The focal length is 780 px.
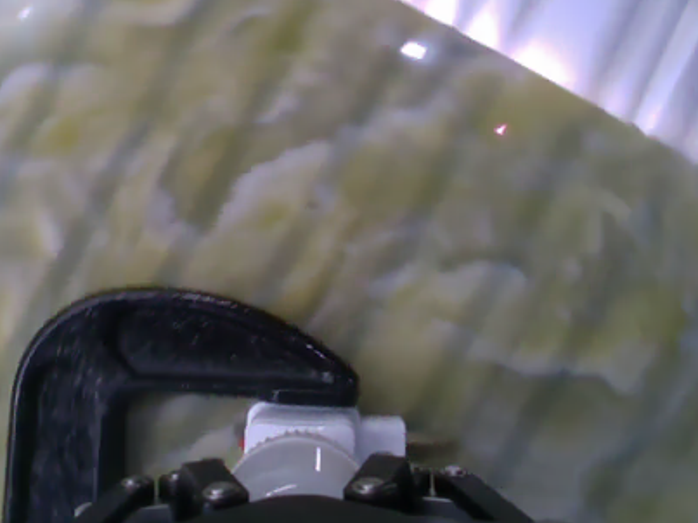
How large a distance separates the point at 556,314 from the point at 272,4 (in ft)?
0.56

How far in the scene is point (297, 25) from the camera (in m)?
0.32

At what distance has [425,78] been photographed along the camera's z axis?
31.9 cm

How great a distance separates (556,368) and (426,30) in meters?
0.15

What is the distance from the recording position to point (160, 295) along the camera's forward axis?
0.30 meters

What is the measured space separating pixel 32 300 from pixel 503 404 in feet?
0.65

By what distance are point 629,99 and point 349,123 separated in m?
0.11

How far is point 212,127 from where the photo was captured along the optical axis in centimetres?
31.7

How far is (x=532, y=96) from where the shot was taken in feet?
1.05

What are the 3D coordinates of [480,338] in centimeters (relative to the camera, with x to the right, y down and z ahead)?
(5.3, 3.1, 32.2)

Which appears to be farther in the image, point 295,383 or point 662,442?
point 662,442

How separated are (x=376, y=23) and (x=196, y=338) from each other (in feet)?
0.48

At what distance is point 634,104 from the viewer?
1.060ft

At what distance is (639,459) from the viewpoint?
1.065 ft

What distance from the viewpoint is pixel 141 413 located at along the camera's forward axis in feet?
1.05

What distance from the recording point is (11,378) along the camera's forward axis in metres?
0.32

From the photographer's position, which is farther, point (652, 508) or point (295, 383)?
point (652, 508)

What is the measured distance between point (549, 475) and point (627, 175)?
12.5cm

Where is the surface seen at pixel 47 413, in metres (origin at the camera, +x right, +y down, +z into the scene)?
(-0.119, 0.060, 0.306)

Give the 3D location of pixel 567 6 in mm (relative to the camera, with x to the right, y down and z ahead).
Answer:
(88, -104, 322)
